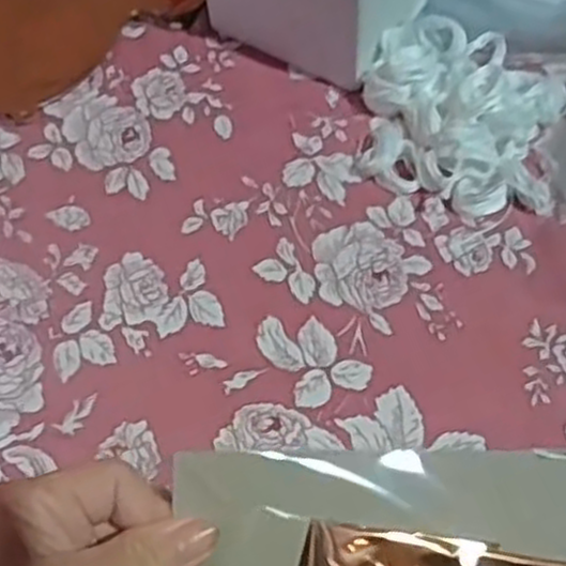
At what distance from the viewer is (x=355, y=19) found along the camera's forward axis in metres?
0.50

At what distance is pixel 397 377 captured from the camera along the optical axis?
1.383 ft

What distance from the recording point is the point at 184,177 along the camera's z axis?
0.50 metres

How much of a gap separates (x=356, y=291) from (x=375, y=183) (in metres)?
0.08

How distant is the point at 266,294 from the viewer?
451mm

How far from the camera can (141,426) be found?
400 millimetres

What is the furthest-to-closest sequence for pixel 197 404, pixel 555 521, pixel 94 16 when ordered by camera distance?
pixel 94 16, pixel 197 404, pixel 555 521

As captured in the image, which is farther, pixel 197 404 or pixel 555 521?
pixel 197 404

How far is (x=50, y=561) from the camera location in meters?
0.25

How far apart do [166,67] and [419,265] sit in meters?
0.22

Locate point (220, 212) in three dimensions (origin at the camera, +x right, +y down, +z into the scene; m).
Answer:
(-0.037, -0.038, 0.489)

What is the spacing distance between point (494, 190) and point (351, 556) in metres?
0.27

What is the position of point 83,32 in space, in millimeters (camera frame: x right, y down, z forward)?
(-134, -162, 580)

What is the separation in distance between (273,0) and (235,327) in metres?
0.21

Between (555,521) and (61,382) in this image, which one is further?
(61,382)

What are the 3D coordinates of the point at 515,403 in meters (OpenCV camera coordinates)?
(0.115, 0.062, 0.415)

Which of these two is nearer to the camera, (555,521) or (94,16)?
(555,521)

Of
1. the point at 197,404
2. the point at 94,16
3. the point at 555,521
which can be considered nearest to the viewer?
the point at 555,521

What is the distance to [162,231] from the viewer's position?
478 millimetres

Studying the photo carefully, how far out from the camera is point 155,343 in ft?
1.41

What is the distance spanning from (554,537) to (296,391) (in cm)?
15.3

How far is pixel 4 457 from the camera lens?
0.39 metres

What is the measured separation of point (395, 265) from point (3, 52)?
0.979 feet
